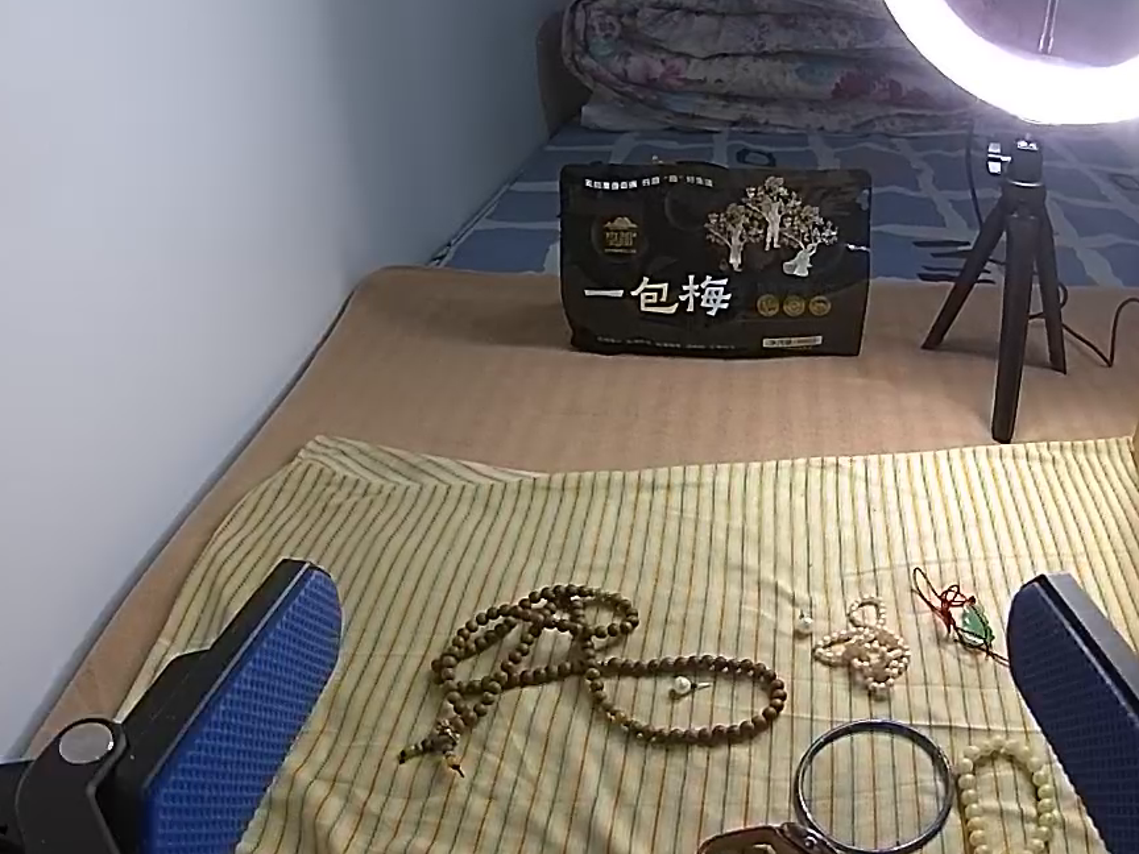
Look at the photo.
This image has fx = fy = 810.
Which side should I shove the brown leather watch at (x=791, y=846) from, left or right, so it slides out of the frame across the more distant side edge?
right
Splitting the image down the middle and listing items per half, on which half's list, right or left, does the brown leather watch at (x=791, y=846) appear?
right
